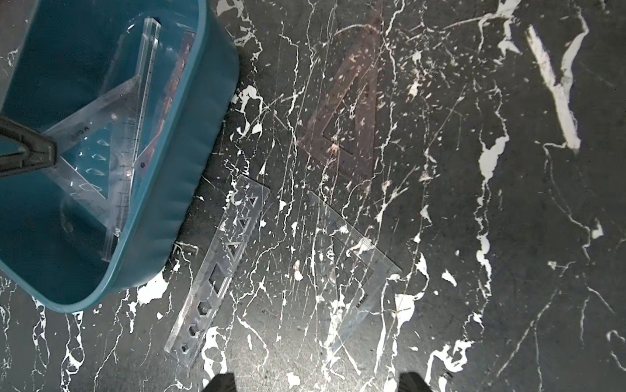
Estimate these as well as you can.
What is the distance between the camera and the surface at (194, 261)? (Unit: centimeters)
25.8 centimeters
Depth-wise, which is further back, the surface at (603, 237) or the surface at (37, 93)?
the surface at (37, 93)
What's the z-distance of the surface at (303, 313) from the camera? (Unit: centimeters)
22.2 centimeters
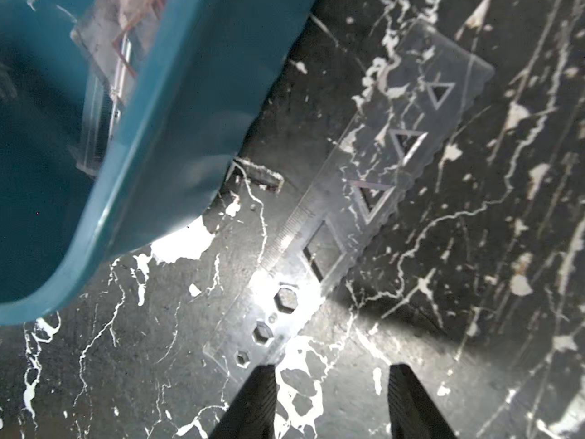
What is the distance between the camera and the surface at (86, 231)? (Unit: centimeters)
7.4 centimeters
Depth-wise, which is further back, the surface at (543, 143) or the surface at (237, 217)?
the surface at (237, 217)
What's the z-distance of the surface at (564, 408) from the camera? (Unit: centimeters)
10.0 centimeters
